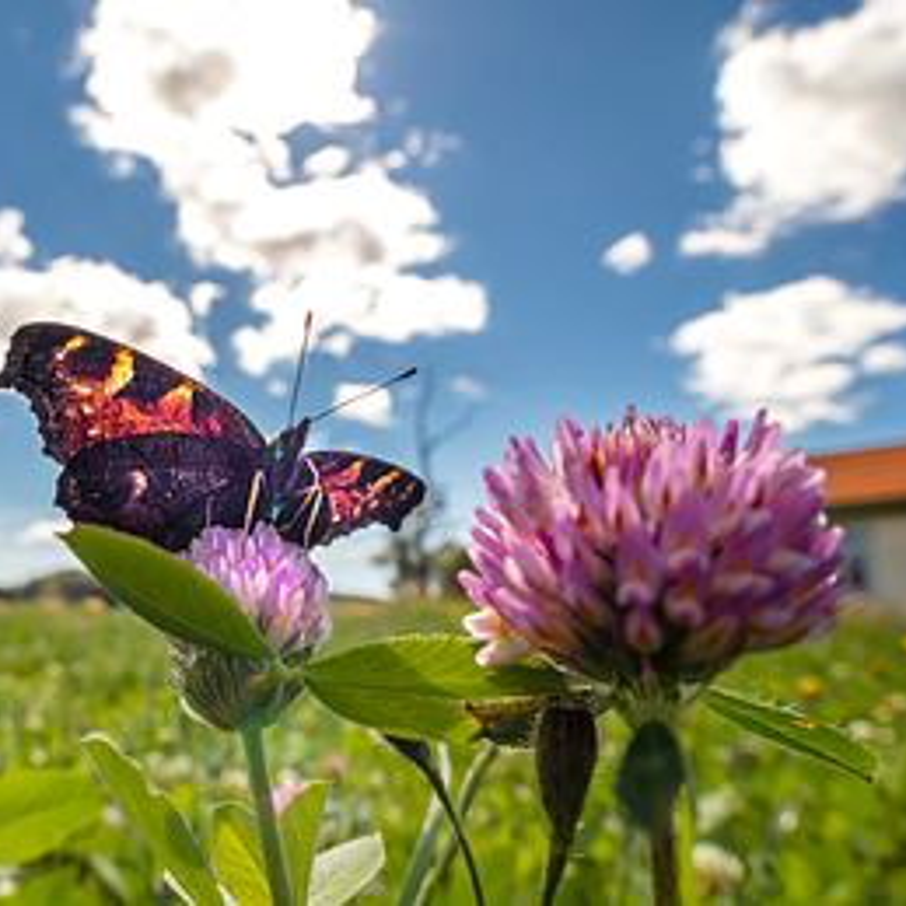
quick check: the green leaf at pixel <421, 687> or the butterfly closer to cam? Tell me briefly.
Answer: The green leaf, it seems.
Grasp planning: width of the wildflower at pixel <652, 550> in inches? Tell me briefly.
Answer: Best guess: 1.1 in.
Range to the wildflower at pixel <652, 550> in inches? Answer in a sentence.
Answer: It's about 5.3 in away.
